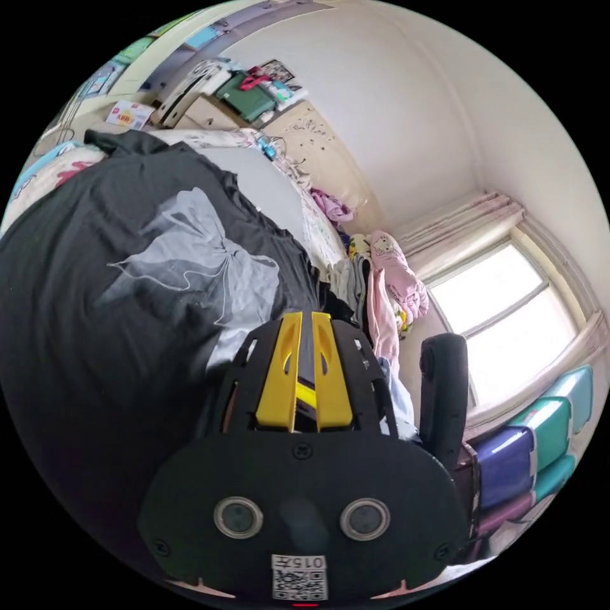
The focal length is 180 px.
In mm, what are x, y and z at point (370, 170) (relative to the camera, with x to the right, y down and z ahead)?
(757, -1684, 1669)

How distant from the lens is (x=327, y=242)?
1.151 metres

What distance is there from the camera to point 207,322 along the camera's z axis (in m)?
0.191

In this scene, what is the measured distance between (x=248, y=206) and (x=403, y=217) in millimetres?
2575

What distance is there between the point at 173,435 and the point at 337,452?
5.93 inches

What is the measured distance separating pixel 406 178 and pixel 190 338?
272.1 cm

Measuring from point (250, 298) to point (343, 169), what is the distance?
2.160 metres

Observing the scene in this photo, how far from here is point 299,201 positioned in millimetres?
1040

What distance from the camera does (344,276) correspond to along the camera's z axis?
71.0cm

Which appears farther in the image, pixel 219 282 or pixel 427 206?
pixel 427 206

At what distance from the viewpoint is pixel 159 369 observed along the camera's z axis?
12.2 centimetres

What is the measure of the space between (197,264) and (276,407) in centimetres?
22.5

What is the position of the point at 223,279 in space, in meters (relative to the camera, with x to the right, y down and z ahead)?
(-0.123, -0.046, 0.244)

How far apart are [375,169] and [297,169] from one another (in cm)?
104.0

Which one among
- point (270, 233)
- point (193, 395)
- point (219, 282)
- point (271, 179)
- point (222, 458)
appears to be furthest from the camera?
point (271, 179)

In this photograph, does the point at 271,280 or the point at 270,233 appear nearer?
the point at 271,280

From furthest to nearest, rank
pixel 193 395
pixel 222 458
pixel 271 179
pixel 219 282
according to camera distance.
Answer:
pixel 271 179
pixel 219 282
pixel 193 395
pixel 222 458

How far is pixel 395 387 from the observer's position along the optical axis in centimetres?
46.9

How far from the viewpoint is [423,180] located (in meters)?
1.698

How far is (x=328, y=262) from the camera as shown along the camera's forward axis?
880mm

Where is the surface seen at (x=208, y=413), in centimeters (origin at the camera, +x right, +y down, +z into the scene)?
(-9.7, 10.1, 14.2)

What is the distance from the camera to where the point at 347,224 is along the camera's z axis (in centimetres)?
213.8
